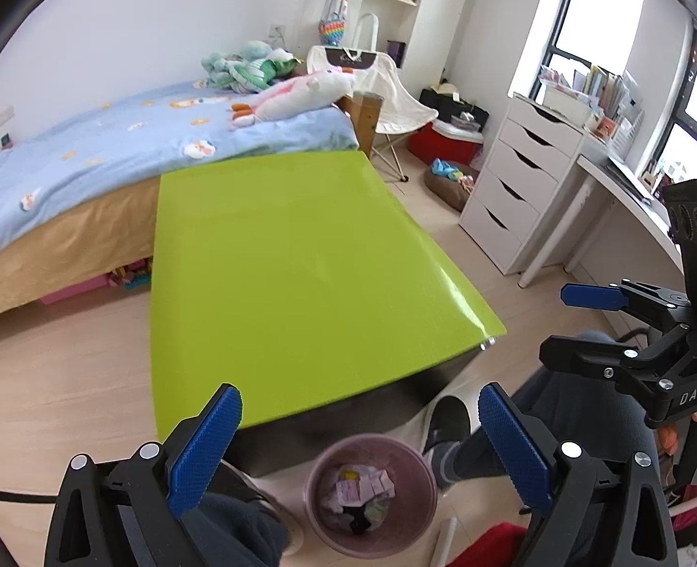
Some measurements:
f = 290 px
Of point (373, 382) and point (183, 503), the one nearer the lens is point (183, 503).
The camera is separated from point (354, 284) by 16 inches.
Along the camera's viewing axis, point (119, 400) is 21 inches out.
From the viewpoint of this photo, point (442, 186) is 56 inches away.
The photo places point (213, 357) at a depth of 12 inches.
Measured in 3D, the distance from point (354, 284) to point (213, 357) is 8 inches.
From the viewpoint of this photo, point (187, 397) is 10 inches away.
A string stretched from point (119, 400) to point (183, 503) would measure 30 inches.
